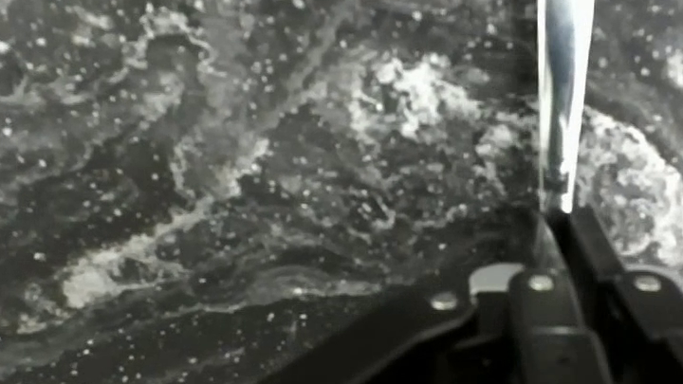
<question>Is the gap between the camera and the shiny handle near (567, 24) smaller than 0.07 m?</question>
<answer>No</answer>
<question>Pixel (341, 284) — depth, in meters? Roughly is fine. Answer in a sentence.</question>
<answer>I'd say 0.18 m.</answer>
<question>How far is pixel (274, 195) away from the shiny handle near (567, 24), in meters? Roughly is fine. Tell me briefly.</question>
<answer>Around 0.08 m, point to point.</answer>
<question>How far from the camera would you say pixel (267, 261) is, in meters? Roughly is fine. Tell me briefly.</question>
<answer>0.18 m from the camera.</answer>
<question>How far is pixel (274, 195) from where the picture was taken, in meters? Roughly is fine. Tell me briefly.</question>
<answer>About 0.18 m.</answer>
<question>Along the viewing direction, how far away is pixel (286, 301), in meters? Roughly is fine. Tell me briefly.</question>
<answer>Roughly 0.18 m.</answer>
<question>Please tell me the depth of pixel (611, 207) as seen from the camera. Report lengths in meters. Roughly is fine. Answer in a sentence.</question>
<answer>I'd estimate 0.17 m.</answer>
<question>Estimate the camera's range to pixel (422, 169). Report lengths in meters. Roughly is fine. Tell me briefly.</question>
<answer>Close to 0.17 m.</answer>
